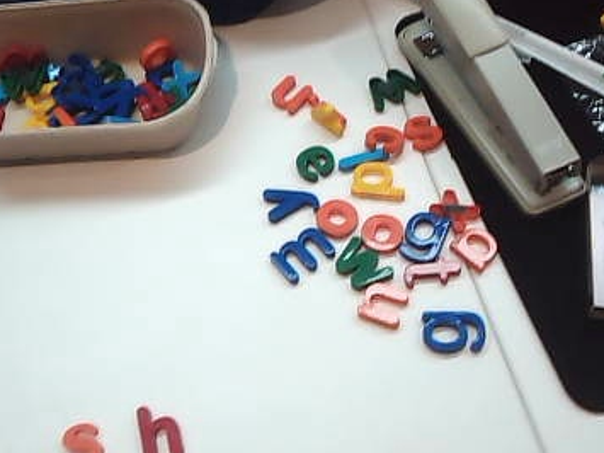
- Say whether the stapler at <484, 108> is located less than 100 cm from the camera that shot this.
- Yes
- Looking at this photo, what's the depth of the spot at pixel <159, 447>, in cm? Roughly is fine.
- About 40 cm
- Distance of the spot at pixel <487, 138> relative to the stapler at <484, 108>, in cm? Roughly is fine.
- About 2 cm
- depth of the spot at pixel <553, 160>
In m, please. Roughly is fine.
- About 0.43 m
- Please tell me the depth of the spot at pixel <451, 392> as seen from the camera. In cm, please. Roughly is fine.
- About 40 cm
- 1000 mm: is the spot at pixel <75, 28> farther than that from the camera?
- No
